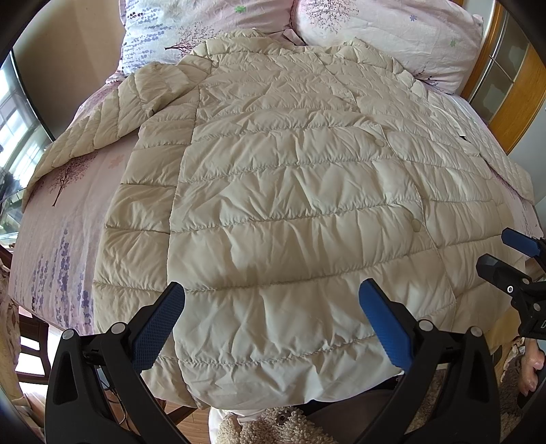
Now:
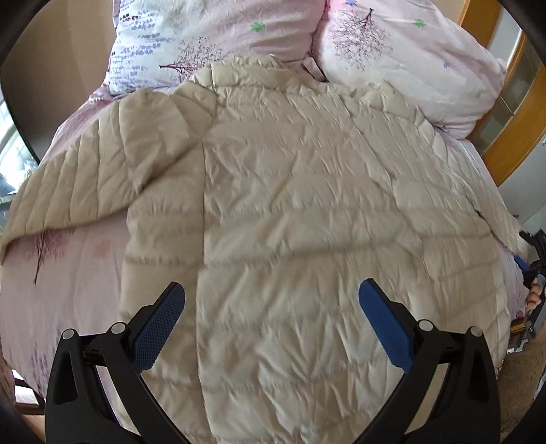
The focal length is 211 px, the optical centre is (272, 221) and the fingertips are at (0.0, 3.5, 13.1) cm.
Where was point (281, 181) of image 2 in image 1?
[254, 97]
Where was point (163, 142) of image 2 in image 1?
[169, 87]
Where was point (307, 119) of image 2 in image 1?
[284, 67]
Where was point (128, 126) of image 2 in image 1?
[142, 82]
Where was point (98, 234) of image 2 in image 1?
[115, 153]
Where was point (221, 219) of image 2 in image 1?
[208, 120]
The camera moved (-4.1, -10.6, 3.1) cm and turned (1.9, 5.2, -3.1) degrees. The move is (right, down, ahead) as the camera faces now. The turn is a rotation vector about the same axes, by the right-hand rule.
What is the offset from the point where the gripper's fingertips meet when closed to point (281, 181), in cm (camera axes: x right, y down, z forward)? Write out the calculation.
Same point in image 1: (254, 97)
Lens distortion: too large to triangulate
Estimated depth ≈ 19.2 cm
Right of the camera = (x - centre x) × depth / focal length = (281 - 272) × 19.2 / 211 = 0.8 cm
Down from the camera = (y - centre y) × depth / focal length = (181 - 221) × 19.2 / 211 = -3.6 cm
From the fingertips = (right, down, depth) - fingertips = (0.8, -3.6, 19.2) - (0.0, 3.5, 13.1) = (0.8, -7.1, 6.1) cm
Between the fingers? no
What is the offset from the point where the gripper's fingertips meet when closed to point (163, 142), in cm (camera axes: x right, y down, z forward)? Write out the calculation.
Same point in image 1: (169, 87)
Lens distortion: too large to triangulate
Estimated depth ≈ 18.8 cm
Right of the camera ≈ -11.4 cm
Down from the camera ≈ -8.3 cm
From the fingertips = (right, down, depth) - fingertips = (-11.4, -8.3, 18.8) - (0.0, 3.5, 13.1) = (-11.4, -11.8, 5.7) cm
Between the fingers? no
